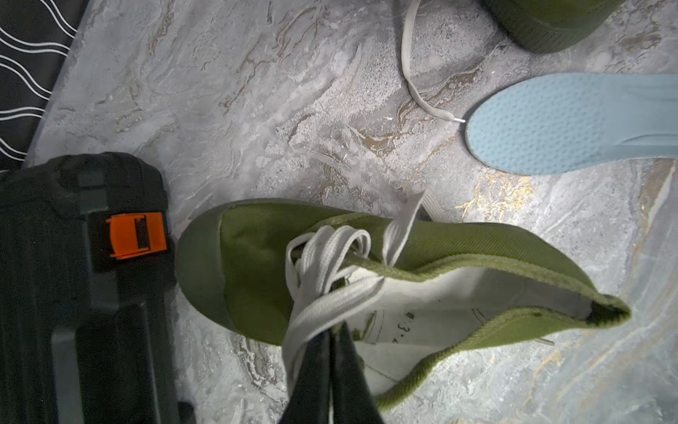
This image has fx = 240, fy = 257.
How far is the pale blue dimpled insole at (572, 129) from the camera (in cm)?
20.0
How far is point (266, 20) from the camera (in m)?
0.252
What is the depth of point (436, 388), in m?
0.224
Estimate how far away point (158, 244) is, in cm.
22.7
